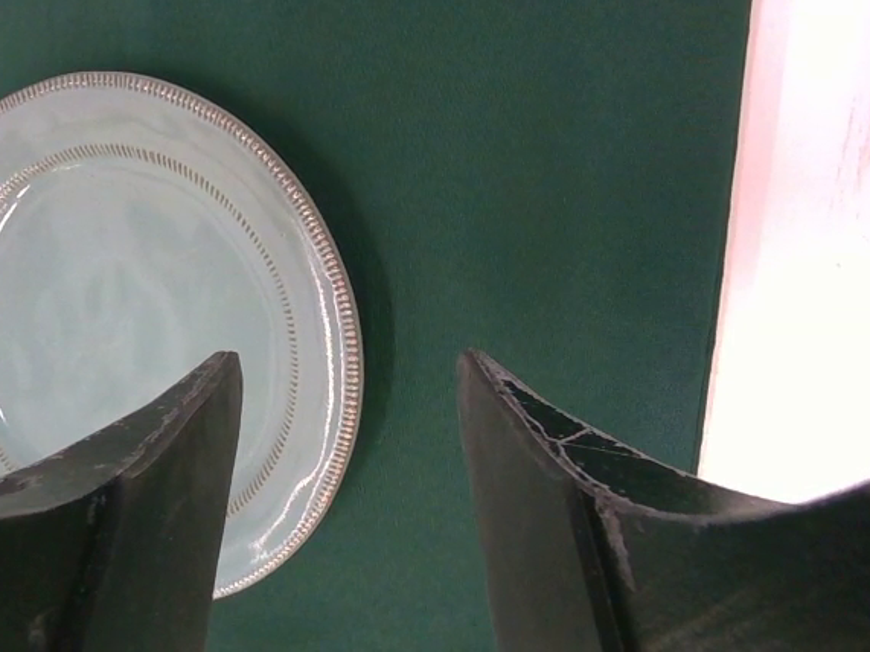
Question: How far from the tips of my gripper is the pale plate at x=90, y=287?
Answer: That's about 17.4 centimetres.

Question: How far do I shift left or right to line up with the green cloth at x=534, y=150?
Answer: Maybe 6.4 centimetres right.

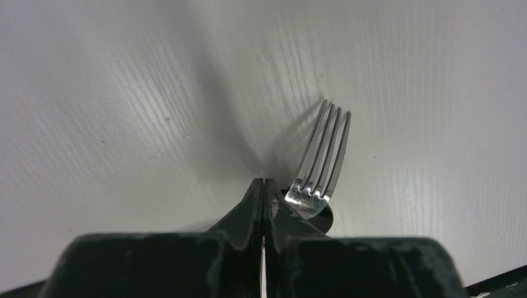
Question: How far from the tips of my gripper is the silver fork at x=306, y=201?
Answer: That's about 2.5 centimetres.

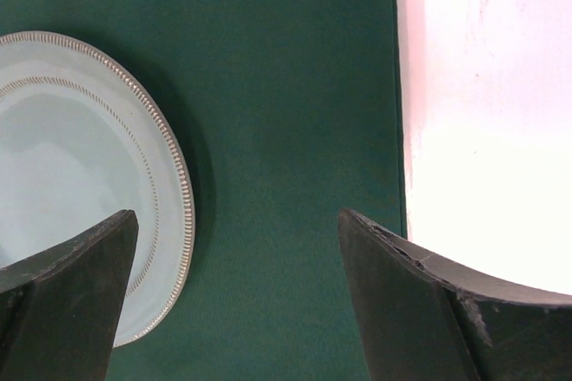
Question: How far from the tips of my gripper is the plate at x=46, y=174?
Answer: That's about 17.9 centimetres.

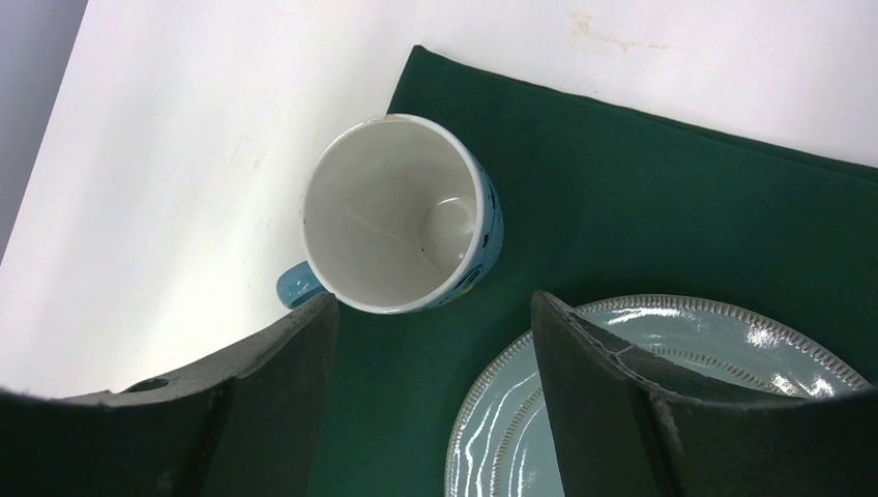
Question: How far from the tips of my gripper is the mug?
Answer: That's about 11.0 centimetres.

